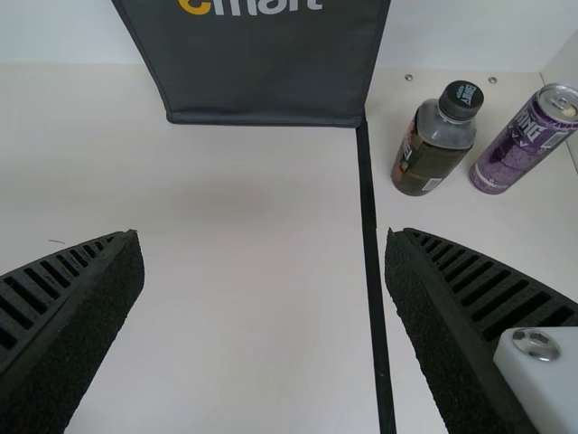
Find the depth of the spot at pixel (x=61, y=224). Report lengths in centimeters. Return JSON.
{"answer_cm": 46.9}

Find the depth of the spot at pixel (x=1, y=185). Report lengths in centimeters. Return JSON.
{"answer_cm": 49.3}

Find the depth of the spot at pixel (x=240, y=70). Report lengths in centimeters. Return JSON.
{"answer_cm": 45.3}

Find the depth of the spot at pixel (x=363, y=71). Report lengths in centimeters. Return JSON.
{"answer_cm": 45.9}

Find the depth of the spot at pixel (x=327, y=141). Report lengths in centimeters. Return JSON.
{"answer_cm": 52.9}

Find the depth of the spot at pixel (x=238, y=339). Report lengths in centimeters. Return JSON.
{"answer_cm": 41.0}

